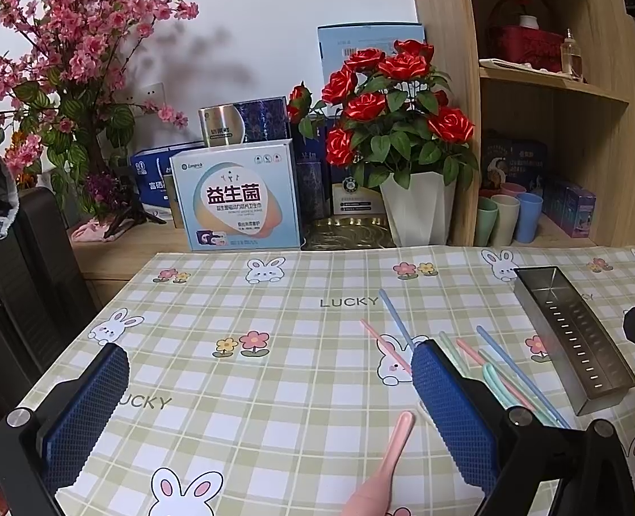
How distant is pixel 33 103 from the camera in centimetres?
67.6

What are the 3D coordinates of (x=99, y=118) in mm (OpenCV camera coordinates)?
(-632, -413, 824)

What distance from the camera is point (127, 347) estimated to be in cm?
46.3

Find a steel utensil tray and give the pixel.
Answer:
(571,338)

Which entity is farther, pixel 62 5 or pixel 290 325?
pixel 62 5

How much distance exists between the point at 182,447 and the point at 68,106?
910mm

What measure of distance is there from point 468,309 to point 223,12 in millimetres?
961

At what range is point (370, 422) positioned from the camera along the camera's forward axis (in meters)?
0.352

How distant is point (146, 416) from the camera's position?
0.352 metres

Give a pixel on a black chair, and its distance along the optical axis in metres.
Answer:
[3,275], 0.482 metres

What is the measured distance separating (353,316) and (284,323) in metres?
0.105

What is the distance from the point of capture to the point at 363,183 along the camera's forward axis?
622 millimetres

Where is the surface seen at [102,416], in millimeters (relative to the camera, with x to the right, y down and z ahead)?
(-61, 48, 82)

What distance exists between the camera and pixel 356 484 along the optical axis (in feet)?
0.931

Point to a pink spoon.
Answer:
(375, 482)

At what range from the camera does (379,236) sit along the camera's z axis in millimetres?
822

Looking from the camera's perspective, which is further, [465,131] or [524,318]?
[465,131]

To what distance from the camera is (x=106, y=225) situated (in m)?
0.968

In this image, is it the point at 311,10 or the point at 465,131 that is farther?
the point at 311,10

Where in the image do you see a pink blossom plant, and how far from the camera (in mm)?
(71, 54), 632 mm

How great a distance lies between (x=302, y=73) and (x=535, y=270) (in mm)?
757
